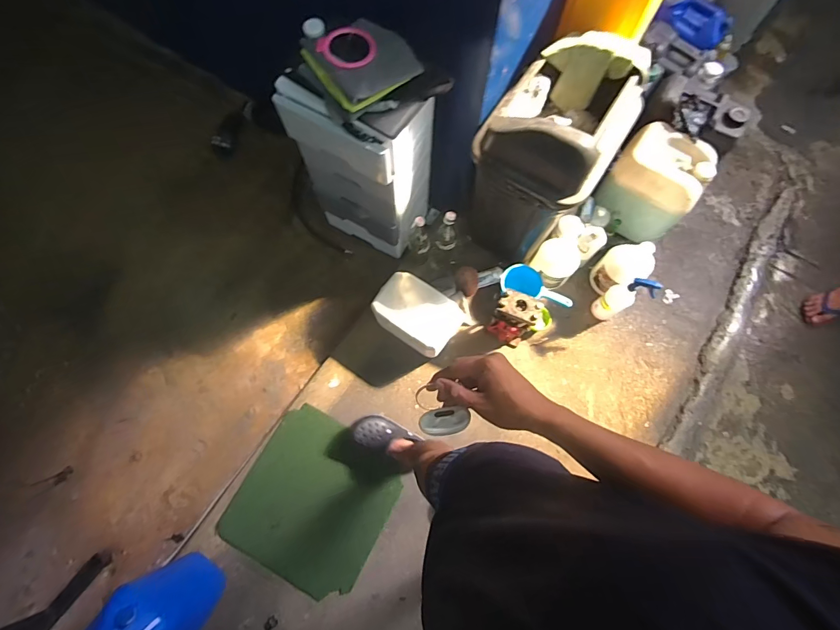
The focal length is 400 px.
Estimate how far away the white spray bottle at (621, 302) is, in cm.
143.5
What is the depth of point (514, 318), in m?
1.36
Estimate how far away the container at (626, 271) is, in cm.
145.6
